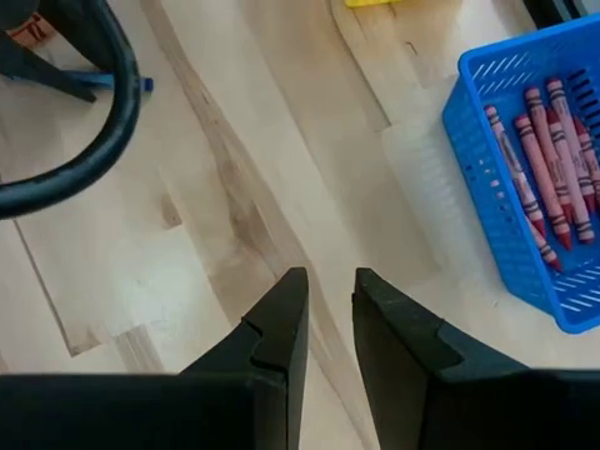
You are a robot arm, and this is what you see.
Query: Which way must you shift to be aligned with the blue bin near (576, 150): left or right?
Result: Right for the blue bin near (576, 150).
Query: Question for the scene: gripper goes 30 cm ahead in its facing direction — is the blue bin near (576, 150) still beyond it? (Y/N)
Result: N
